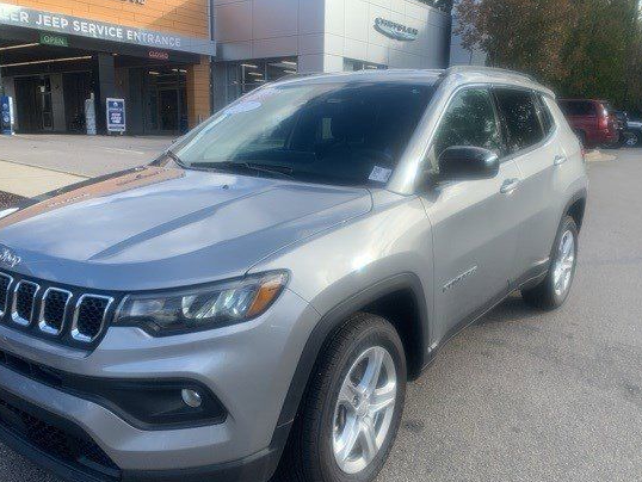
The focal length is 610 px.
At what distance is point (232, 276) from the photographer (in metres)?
2.02

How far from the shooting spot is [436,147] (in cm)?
319

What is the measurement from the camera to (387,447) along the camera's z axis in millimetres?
2758

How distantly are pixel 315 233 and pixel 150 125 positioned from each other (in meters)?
34.8

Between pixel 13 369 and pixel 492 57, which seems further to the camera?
pixel 492 57

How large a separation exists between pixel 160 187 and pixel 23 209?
0.63m

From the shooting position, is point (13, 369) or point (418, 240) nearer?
point (13, 369)

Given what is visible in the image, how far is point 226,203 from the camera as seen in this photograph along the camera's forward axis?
2612mm

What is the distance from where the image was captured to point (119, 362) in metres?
1.91

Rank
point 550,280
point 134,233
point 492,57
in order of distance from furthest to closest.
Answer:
point 492,57
point 550,280
point 134,233

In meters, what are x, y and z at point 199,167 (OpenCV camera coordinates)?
(-0.68, -0.41, 3.44)

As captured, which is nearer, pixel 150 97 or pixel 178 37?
pixel 178 37

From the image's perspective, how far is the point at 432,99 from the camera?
326 centimetres

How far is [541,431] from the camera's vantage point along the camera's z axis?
3.19 m

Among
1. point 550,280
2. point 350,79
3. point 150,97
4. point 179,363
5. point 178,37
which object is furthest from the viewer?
point 150,97

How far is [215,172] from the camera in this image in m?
3.28

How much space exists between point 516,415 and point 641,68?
41.5m

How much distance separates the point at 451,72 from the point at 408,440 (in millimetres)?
2079

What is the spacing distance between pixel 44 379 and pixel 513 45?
23.8m

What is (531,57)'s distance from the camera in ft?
75.2

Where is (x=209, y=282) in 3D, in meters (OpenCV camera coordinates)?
(-0.37, 0.14, 1.99)

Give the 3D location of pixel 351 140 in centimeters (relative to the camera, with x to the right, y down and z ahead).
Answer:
(16, -53, 324)

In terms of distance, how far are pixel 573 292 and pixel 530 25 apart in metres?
19.5
